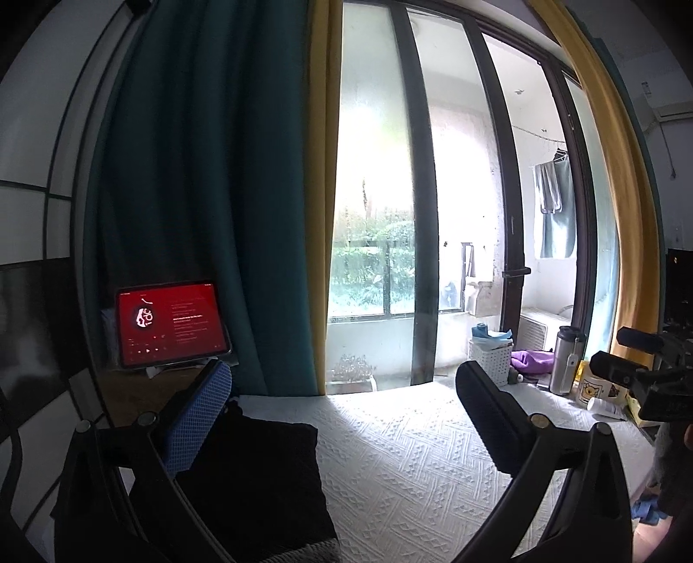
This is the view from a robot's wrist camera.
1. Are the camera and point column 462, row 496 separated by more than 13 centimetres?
Yep.
